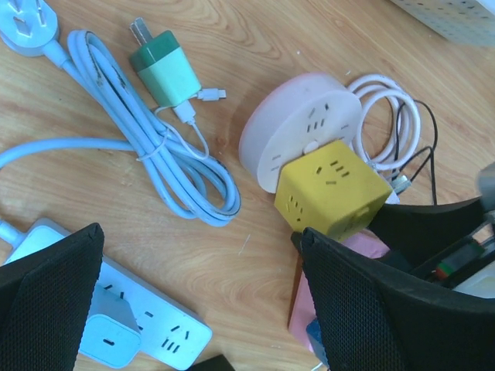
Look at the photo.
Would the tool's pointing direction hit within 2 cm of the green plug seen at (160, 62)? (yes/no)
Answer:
no
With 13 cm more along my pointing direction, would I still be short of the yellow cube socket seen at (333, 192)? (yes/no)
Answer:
no
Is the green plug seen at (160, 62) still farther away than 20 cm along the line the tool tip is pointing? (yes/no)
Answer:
no
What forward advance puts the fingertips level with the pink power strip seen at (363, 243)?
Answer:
The pink power strip seen at (363, 243) is 7.8 cm ahead.
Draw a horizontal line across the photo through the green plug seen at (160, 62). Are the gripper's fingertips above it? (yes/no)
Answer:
No.
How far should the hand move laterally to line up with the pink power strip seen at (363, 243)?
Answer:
Should be 14.7 cm right.
